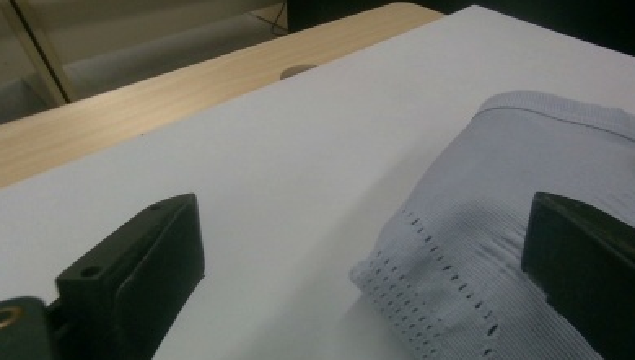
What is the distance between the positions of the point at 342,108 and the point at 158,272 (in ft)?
0.64

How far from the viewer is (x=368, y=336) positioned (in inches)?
5.37

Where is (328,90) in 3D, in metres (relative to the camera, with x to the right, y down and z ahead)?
(0.008, -0.066, 0.263)

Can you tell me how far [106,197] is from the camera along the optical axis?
18.1cm

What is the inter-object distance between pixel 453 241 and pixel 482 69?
0.793ft

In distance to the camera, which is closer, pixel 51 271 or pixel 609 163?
pixel 609 163

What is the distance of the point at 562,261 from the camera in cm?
7.6

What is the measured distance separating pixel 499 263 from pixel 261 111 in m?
0.18

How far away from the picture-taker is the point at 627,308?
62 millimetres

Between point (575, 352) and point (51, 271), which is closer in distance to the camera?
point (575, 352)

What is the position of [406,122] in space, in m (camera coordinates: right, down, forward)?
(0.060, -0.039, 0.239)

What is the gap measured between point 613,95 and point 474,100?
12.1 centimetres

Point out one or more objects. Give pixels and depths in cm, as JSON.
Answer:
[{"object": "ribbed cloth", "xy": [508, 235], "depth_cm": 10.7}]

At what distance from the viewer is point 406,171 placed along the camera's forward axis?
205 mm

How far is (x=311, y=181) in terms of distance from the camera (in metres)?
0.20

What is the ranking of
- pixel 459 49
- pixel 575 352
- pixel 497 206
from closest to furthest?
pixel 575 352
pixel 497 206
pixel 459 49

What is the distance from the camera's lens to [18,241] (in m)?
0.16

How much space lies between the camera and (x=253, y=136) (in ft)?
0.73
